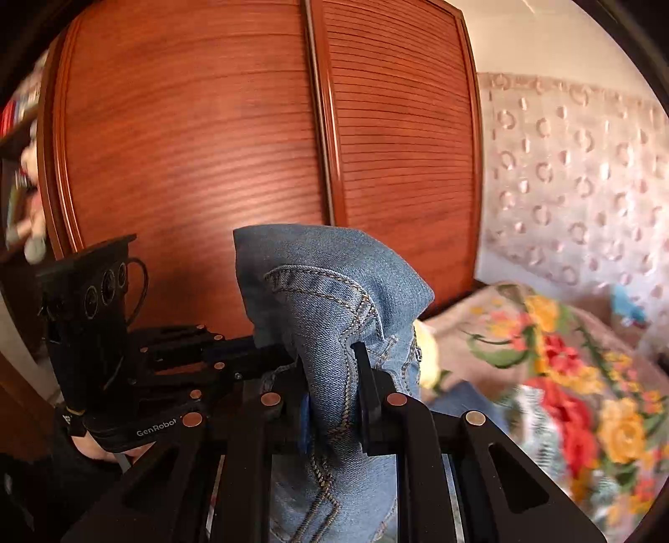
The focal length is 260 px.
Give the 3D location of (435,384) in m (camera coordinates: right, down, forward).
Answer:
(0.265, 0.260, 0.606)

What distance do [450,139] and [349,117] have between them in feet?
1.41

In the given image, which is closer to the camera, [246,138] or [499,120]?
[246,138]

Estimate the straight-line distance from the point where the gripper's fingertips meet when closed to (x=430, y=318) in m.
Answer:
0.89

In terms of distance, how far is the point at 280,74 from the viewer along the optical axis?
43.6cm

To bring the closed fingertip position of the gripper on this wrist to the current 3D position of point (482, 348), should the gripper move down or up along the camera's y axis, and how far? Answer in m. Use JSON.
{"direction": "down", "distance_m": 0.179}

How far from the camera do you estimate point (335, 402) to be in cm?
8.7

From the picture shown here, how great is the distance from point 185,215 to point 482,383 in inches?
35.70

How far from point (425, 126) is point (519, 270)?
5.171 ft

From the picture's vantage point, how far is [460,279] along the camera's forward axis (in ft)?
3.48

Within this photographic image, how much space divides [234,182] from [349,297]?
0.51 metres

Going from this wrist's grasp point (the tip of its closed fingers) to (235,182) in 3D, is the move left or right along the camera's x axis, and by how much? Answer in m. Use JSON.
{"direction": "left", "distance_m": 0.216}

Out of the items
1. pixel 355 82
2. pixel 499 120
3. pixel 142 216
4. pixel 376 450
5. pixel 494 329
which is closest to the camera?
pixel 376 450

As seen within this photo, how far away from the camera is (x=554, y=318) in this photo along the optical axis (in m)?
0.82

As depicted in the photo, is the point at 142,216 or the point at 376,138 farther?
the point at 376,138

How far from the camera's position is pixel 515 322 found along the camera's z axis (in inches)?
33.66

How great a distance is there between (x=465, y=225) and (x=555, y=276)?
1161 millimetres

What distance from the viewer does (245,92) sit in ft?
1.39

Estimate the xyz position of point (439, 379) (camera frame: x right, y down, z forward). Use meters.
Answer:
(0.282, 0.251, 0.619)

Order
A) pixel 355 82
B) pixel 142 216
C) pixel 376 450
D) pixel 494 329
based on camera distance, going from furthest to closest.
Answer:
1. pixel 494 329
2. pixel 355 82
3. pixel 142 216
4. pixel 376 450

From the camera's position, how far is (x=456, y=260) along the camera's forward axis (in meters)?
1.00

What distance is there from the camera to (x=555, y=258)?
4.396ft

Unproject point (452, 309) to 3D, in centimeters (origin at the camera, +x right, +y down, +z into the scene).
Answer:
(48.6, 9.9, 98.0)

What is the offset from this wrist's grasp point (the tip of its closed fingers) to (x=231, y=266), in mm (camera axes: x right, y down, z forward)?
(-242, -81, 443)

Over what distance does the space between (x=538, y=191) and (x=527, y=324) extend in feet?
3.74

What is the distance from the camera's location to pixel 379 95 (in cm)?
56.0
